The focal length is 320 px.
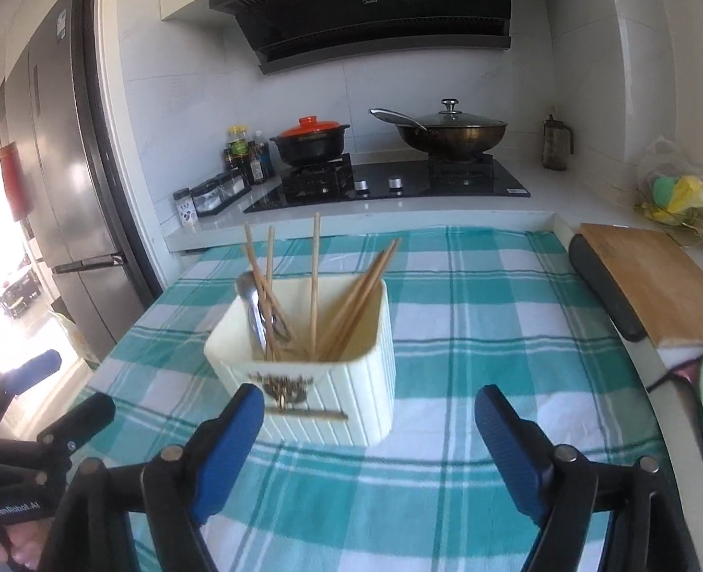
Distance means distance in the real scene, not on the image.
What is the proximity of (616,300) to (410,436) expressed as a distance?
0.330 metres

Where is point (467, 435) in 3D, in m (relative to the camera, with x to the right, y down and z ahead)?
(0.115, 0.149, 0.281)

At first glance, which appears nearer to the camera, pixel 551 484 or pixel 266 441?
pixel 551 484

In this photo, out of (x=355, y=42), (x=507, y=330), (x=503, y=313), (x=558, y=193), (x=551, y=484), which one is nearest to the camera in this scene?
(x=551, y=484)

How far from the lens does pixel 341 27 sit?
2.625 feet

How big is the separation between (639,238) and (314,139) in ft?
2.743

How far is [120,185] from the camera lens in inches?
27.19

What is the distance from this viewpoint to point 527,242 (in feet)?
1.922

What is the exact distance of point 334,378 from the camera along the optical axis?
0.238 meters

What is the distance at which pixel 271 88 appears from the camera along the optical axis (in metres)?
1.076

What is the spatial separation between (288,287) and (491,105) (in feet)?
3.447

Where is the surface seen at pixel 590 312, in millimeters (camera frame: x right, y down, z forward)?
(361, 38, 387)

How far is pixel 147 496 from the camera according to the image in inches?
2.11

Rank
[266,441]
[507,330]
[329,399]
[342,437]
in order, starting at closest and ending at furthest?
[329,399] → [342,437] → [266,441] → [507,330]

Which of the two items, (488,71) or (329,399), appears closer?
(329,399)

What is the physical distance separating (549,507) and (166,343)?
585 mm

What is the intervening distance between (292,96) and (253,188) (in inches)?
15.71

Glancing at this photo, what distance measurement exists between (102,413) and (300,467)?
8.45 inches

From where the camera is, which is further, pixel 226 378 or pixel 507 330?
pixel 507 330

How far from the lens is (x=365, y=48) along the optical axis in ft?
2.854

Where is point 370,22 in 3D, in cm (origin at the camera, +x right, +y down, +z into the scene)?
(4.5, -84.4, 77.1)

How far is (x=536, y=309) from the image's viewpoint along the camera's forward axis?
416 millimetres

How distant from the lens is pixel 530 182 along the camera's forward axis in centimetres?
76.1
